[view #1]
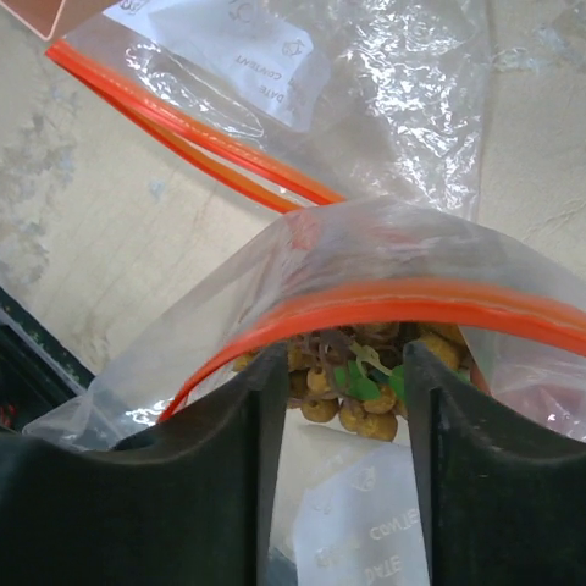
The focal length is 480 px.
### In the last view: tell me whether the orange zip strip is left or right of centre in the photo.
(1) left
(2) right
1

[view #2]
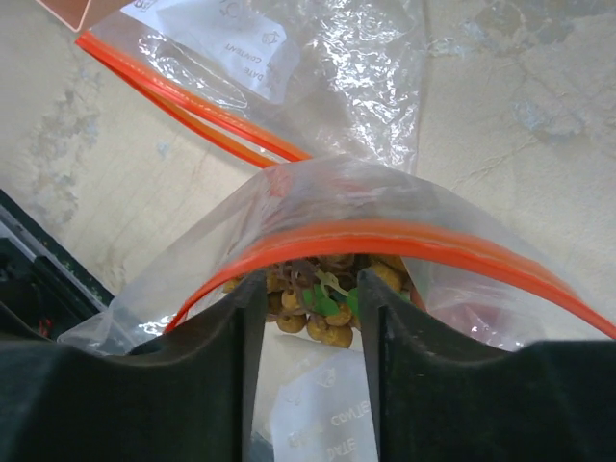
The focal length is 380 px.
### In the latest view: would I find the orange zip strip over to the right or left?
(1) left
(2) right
1

